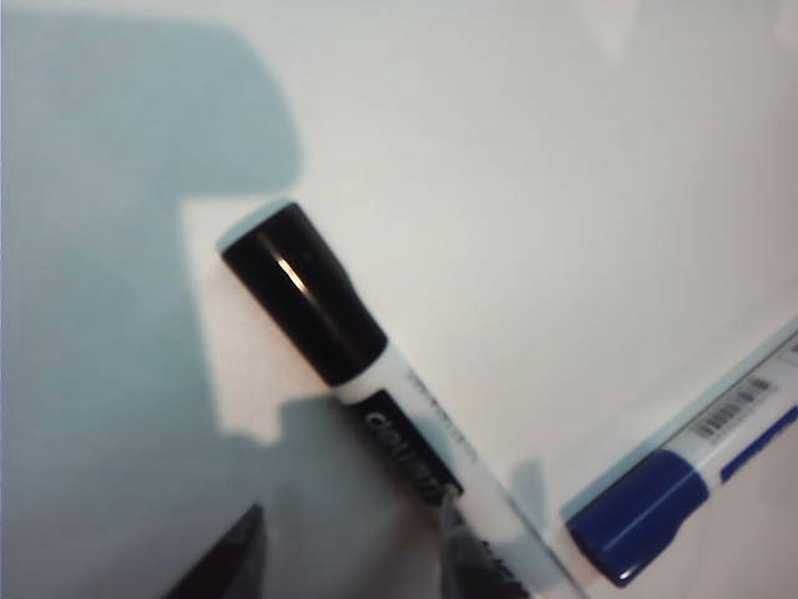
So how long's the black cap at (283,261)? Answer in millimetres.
Roughly 31 mm at its longest.

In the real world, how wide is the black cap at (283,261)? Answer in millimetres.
It's about 15 mm across.

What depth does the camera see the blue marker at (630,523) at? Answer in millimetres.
Close to 128 mm.

